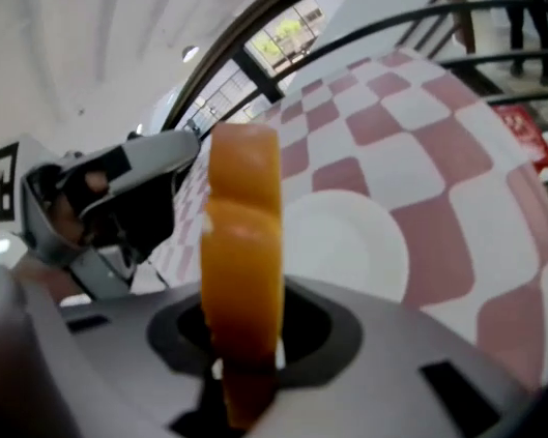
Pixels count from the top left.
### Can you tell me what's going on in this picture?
A gripper with an orange piece in front of it is above a table with a red and white checkered cloth and a white plate, while another gripper is visible to the left.

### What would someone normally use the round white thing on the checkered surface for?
Serving food

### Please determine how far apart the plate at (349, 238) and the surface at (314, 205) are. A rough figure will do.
6 centimeters.

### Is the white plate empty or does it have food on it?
It looks empty

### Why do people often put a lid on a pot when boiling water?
The lid traps heat so the water boils faster.

